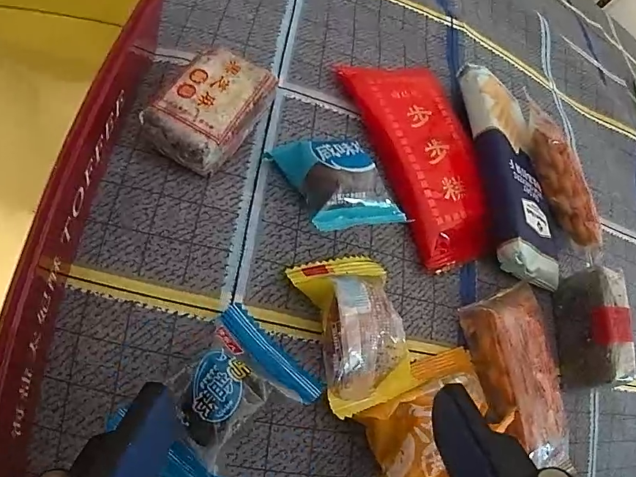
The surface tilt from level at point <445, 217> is 8 deg.
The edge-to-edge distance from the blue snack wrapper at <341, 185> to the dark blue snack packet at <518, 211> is 5.3 cm.
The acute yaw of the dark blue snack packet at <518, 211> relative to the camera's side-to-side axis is 80 deg.
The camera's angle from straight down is 29 deg.
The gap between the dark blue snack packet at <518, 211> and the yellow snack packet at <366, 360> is 6.2 cm.
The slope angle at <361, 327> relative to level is 13 deg.
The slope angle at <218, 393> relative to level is 18 deg.
